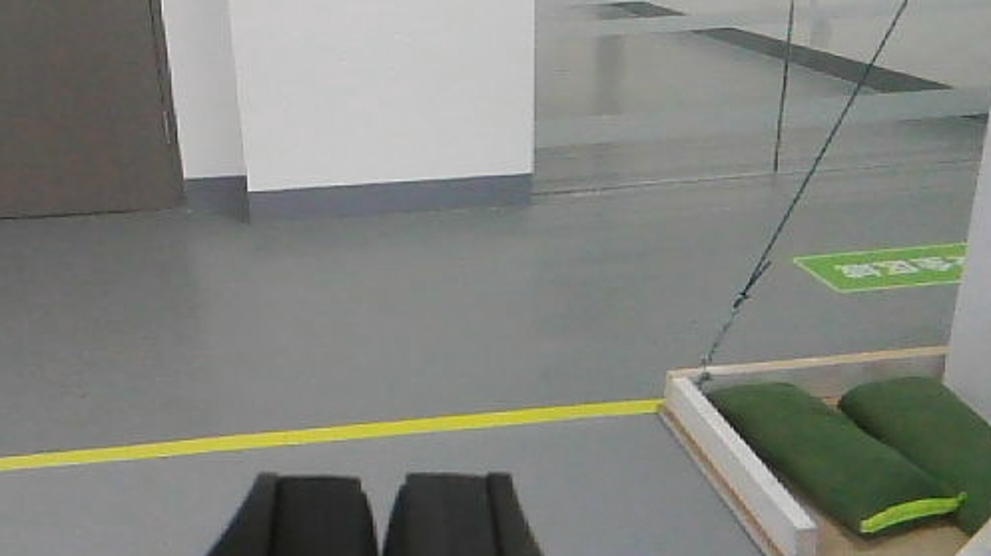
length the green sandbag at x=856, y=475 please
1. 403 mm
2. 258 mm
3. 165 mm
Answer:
1
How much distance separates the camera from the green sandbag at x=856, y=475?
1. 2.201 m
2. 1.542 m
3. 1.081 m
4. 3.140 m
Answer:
2
